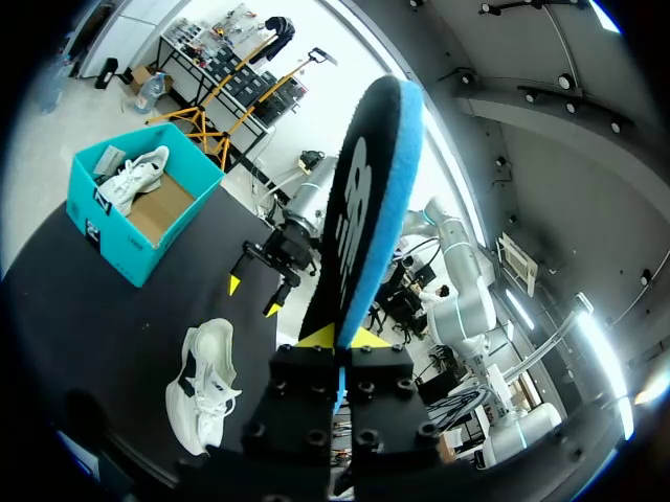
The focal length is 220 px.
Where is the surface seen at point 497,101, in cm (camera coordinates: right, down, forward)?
(190.5, -174.2, 171.2)

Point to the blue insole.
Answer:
(366, 209)

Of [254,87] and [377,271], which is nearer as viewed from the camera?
[377,271]

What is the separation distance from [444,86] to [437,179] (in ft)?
5.526

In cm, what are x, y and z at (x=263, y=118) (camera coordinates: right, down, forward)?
(-94.1, -155.9, 226.2)

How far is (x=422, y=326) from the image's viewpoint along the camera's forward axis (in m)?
3.910

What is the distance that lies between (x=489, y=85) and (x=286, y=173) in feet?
11.098

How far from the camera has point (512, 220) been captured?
3.880m

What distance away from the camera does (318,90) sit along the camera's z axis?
2514 mm

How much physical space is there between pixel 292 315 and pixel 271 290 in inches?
52.83

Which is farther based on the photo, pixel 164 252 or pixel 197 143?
pixel 197 143

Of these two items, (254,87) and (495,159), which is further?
(495,159)

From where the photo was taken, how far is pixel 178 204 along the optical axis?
53.9cm

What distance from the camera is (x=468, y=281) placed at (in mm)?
488

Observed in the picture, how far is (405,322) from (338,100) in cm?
395.6

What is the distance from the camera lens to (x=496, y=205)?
3.672 metres

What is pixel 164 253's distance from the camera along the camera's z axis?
426 millimetres

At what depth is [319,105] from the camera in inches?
103.86
